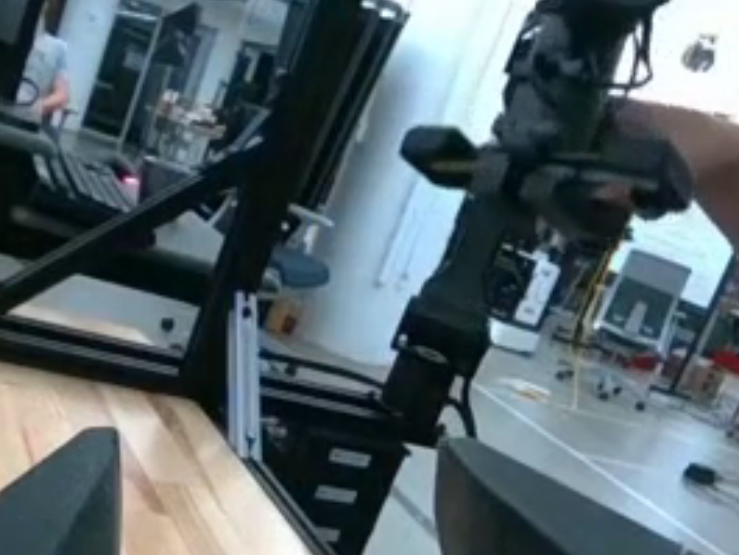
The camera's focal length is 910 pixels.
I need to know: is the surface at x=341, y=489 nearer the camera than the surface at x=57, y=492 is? No.
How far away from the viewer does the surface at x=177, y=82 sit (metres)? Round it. 3.76 m.
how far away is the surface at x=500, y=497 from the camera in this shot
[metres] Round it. 0.09 m.
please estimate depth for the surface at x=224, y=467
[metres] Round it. 0.61 m.
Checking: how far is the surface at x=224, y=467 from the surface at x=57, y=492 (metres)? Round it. 0.55 m.
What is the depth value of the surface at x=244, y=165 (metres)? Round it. 0.74 m.
